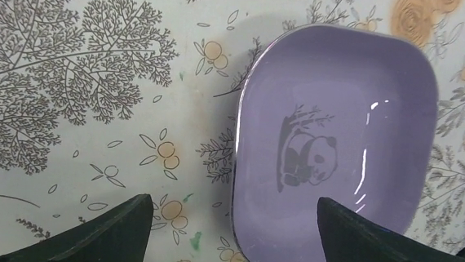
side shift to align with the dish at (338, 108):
Right: 71 mm.
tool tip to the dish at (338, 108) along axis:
89 mm.
